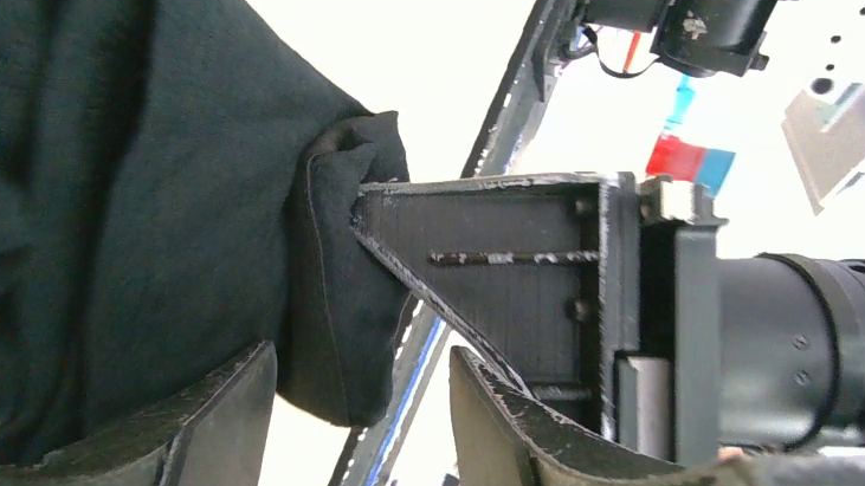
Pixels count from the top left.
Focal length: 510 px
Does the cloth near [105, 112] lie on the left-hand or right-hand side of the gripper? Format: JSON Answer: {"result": "left"}
